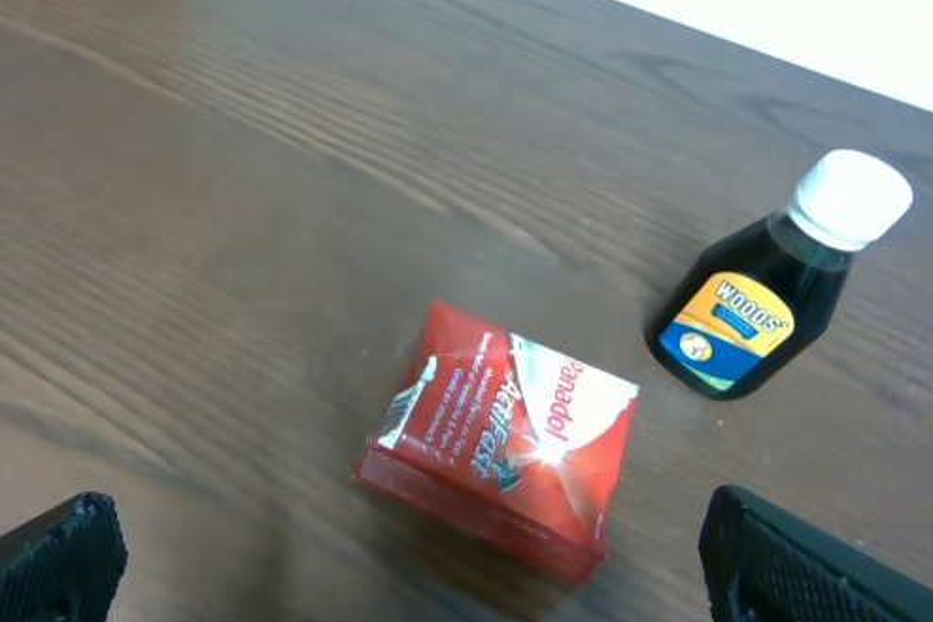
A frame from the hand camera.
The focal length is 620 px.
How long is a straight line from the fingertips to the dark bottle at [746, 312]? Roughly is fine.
0.20m

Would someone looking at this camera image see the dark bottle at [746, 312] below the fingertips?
no

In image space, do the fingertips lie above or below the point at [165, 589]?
above

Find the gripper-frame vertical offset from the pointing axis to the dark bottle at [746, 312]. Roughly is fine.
0.03m down

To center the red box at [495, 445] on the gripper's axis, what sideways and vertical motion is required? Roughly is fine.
0.03m right; 0.06m down

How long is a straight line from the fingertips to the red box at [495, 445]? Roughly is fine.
0.11m

